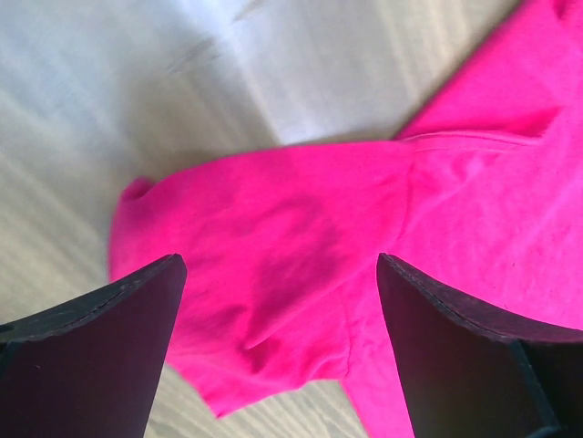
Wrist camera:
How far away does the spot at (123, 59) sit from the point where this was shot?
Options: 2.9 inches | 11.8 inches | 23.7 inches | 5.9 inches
5.9 inches
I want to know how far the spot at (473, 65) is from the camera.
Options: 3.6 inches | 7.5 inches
7.5 inches
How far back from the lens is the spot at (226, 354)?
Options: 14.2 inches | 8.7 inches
8.7 inches
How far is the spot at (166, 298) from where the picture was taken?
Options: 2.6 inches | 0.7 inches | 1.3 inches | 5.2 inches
5.2 inches
